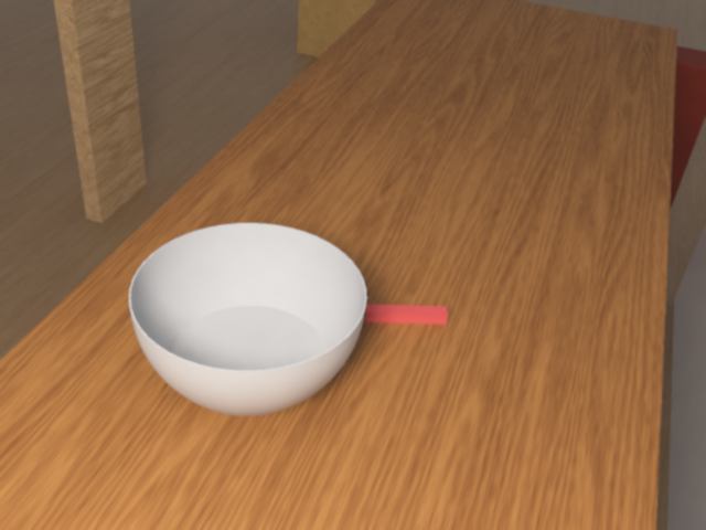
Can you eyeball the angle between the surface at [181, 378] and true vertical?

Roughly 10°

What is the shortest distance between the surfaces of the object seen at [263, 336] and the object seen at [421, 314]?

Roughly 43 mm

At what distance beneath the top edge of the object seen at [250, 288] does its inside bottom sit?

Roughly 93 mm

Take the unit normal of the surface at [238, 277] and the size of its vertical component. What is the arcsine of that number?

Roughly 26°

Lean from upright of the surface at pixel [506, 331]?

Roughly 90°

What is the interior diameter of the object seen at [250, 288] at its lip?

Roughly 232 mm

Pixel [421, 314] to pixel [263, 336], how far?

Roughly 183 mm

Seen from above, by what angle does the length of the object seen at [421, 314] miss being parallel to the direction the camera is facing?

Roughly 84°

